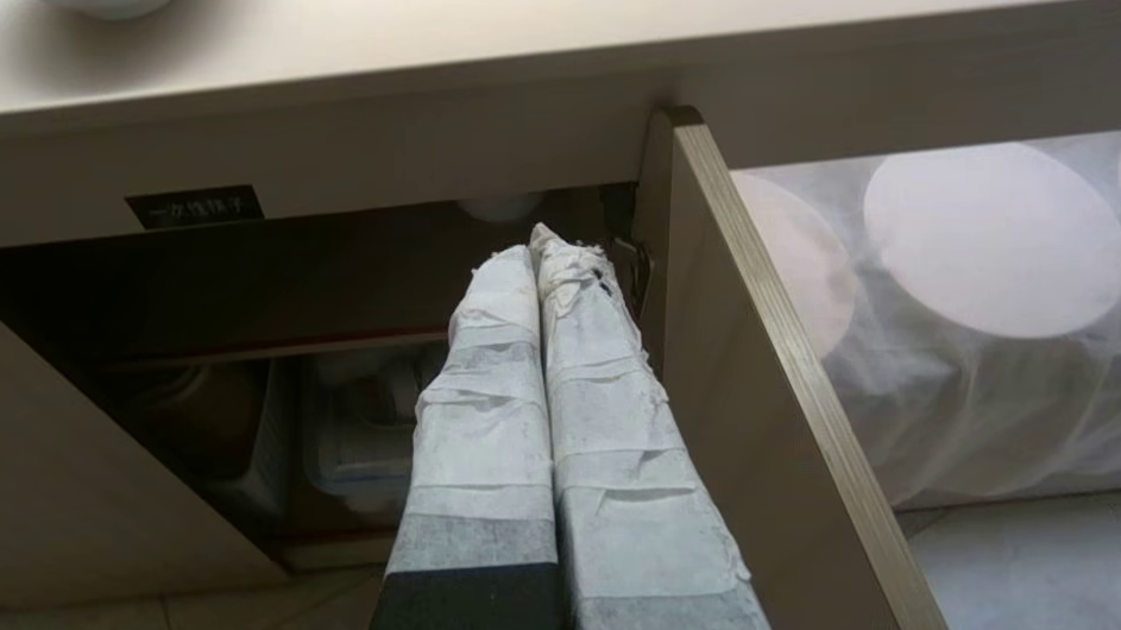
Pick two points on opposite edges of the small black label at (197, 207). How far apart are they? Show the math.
Actual size ~ 6.4 cm
Edges: (135, 214), (259, 202)
Apparent size = sqrt((259 - 135)**2 + (214 - 202)**2) = 125 px
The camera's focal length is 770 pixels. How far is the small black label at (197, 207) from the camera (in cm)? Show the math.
Depth = focal length * actual size / apparent size = 770 * 6.4 / 125 = 39.4 cm
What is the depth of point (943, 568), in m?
0.96
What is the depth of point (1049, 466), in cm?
82.6
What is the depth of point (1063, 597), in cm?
94.1
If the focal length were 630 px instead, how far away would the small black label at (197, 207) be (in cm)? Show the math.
Depth = focal length * actual size / apparent size = 630 * 6.4 / 125 = 32.3 cm
